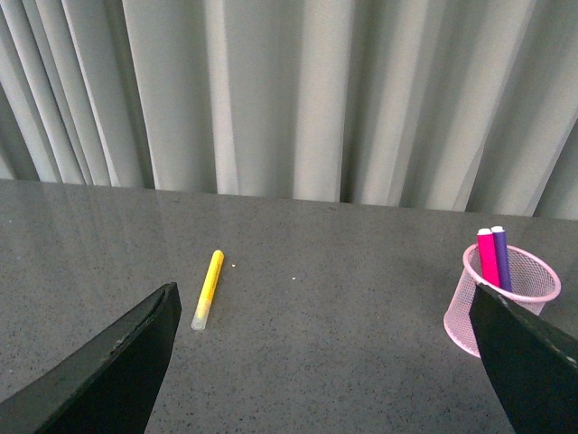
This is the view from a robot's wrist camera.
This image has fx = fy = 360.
Range to the point at (x=239, y=138)?

It's 609 millimetres away.

Distance between the point at (x=364, y=50) and the point at (x=312, y=203) please

roughly 270 millimetres

How far back from the point at (x=364, y=50) is the point at (x=312, y=203) along the optical axis?

106 millimetres, approximately.

how far away is the point at (x=176, y=219) from the camera in this shot

604 millimetres, roughly.

How far is the point at (x=482, y=131) from where the picture was taken?

It's roughly 585 millimetres from the lens.

